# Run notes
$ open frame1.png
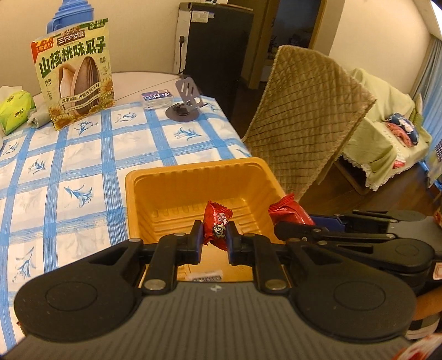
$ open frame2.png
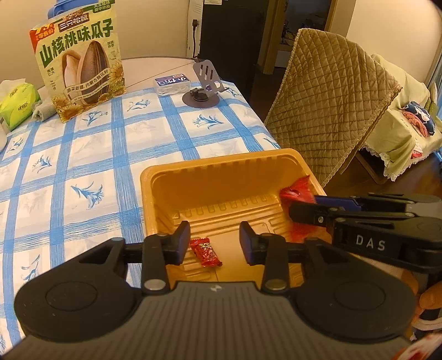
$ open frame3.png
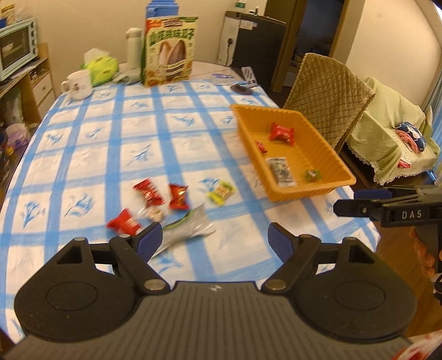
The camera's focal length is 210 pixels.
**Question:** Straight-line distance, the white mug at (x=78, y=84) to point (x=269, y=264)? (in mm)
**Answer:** 701

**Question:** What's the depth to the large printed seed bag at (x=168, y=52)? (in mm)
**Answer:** 588

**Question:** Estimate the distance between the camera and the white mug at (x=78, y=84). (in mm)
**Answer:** 502

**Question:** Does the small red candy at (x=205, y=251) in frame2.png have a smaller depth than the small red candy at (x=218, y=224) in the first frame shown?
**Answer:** no

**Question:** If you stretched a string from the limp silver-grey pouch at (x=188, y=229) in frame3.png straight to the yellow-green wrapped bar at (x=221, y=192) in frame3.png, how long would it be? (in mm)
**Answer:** 99

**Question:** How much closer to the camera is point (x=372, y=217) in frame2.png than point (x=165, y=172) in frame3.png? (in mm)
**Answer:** 277

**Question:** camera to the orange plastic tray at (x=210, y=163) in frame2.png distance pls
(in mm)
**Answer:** 249

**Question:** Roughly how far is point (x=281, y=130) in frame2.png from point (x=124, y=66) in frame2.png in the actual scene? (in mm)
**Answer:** 685

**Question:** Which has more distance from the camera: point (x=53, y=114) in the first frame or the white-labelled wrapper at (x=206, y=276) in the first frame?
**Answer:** point (x=53, y=114) in the first frame

